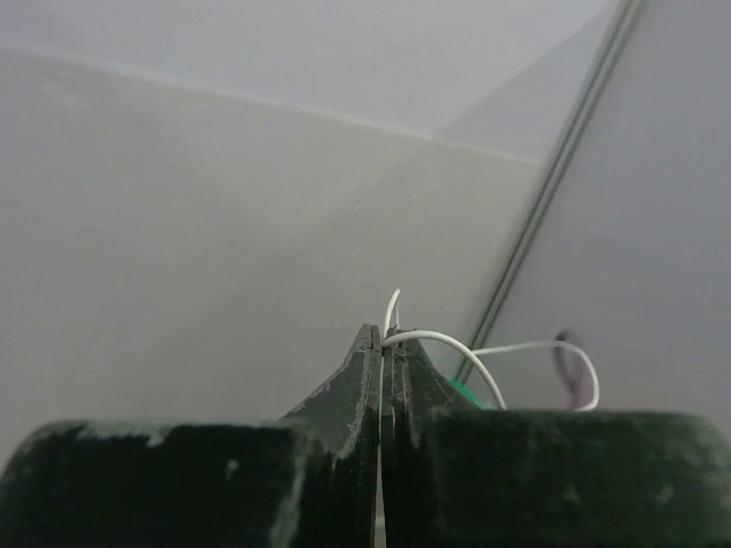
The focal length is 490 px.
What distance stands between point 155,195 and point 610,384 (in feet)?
2.815

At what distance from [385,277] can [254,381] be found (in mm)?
282

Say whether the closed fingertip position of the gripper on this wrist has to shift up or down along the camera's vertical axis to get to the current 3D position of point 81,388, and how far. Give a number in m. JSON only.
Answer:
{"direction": "down", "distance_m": 0.128}

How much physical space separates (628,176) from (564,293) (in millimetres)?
262

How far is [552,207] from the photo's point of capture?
101.4cm

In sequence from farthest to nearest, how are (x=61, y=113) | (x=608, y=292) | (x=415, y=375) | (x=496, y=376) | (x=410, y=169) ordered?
(x=496, y=376), (x=608, y=292), (x=410, y=169), (x=61, y=113), (x=415, y=375)

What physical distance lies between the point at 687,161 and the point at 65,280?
0.943m

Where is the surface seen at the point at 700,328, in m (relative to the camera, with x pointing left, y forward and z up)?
(-0.577, 0.806, -0.093)

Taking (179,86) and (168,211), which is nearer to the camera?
(179,86)

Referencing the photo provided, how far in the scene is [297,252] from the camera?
74.0cm

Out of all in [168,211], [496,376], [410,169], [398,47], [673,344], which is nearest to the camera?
[168,211]

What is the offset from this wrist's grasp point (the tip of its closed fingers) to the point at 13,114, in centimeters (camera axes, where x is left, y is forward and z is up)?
(32.9, 32.2, 16.5)

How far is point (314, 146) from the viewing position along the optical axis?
663mm

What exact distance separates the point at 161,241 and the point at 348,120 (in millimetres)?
286

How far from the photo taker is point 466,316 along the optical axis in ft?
3.623

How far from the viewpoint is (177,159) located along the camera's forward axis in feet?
1.883

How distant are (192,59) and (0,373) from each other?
414 millimetres

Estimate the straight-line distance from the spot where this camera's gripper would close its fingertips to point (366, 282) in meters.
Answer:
0.709

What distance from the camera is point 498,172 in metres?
0.912

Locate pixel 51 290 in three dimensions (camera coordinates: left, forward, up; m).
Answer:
(0.347, 0.569, -0.018)

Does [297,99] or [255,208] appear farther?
[255,208]

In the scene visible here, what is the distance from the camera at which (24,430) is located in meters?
0.635

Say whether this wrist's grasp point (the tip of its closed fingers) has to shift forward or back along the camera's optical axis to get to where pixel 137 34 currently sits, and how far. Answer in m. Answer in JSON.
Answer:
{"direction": "forward", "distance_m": 0.338}

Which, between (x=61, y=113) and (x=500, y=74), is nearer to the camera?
(x=61, y=113)

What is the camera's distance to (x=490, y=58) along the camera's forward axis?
0.751m

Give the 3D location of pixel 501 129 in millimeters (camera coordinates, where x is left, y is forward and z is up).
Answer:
(-241, 855, 255)

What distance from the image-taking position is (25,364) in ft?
1.952
